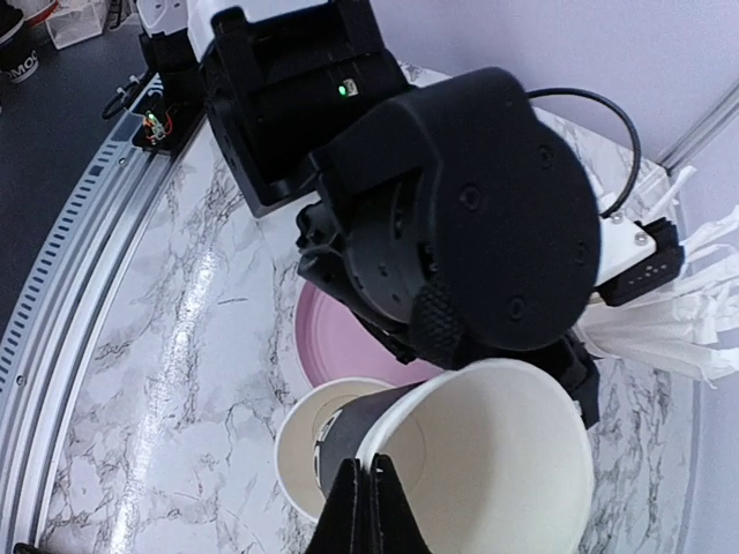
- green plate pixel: not in the image
- camera proximity the spot at pixel (87, 274) vs the spot at pixel (118, 504): spot at pixel (118, 504)
- depth difference (the spot at pixel (270, 386) farther than the spot at pixel (641, 324)) (cm): 12.9
- pink plate pixel: (348, 347)
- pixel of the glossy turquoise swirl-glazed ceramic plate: not found
